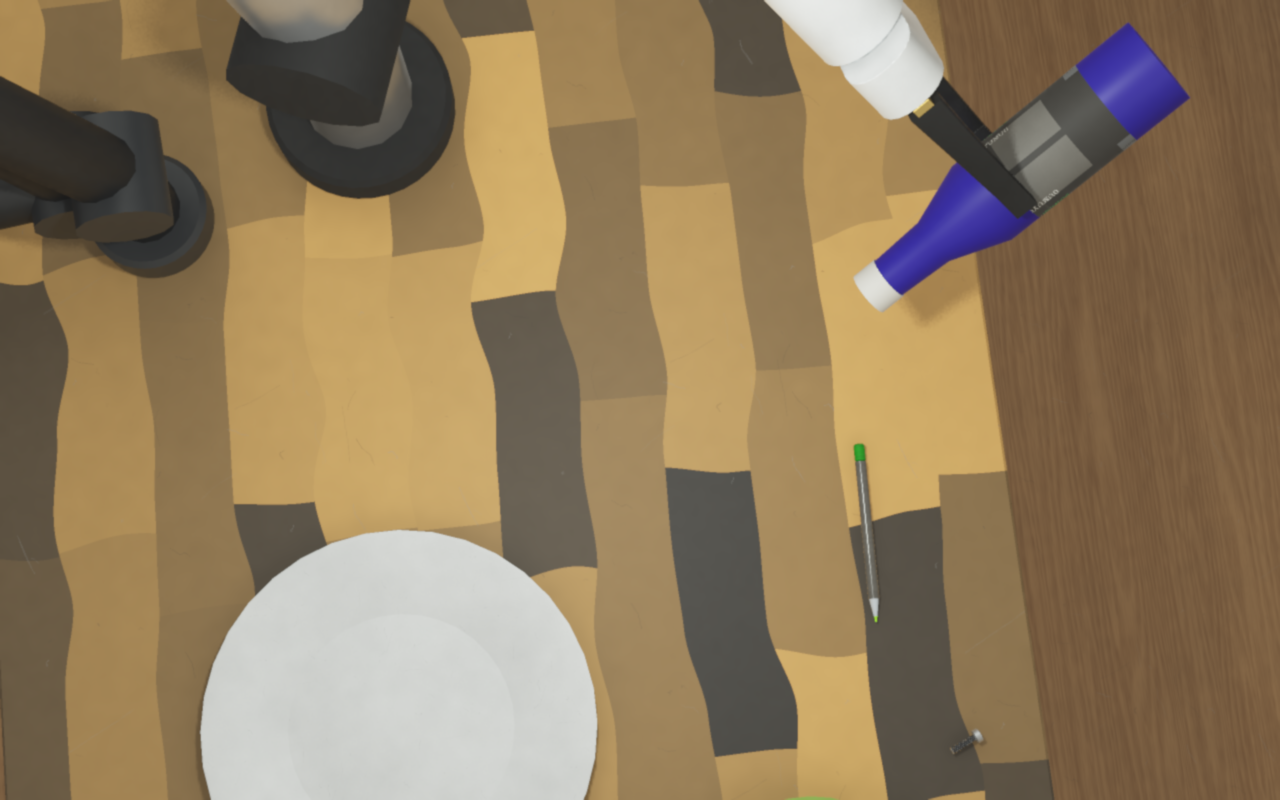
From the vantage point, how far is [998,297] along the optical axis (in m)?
2.185

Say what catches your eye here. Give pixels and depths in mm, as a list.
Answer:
- bottle [1037, 159]: 1229 mm

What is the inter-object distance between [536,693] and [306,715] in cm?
15.5

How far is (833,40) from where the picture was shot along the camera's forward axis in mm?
1159

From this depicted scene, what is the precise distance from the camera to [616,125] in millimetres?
1428

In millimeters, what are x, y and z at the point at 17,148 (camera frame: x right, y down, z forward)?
(-360, -145, 1162)

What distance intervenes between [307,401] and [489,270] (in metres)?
0.156

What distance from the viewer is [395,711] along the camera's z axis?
1349 millimetres

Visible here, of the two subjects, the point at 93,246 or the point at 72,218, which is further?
the point at 93,246

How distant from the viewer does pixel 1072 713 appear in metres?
2.104

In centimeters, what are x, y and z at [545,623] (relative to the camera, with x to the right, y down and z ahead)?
(-6.3, 15.0, 134.9)

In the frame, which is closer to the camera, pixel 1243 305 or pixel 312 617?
pixel 312 617

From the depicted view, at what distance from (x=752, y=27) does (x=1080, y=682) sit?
3.131ft

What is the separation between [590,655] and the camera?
136.0 centimetres

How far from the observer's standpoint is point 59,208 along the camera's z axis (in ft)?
4.275

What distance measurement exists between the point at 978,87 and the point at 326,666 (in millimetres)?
1176

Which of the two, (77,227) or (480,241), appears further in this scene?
(480,241)

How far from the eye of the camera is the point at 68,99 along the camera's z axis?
4.694ft
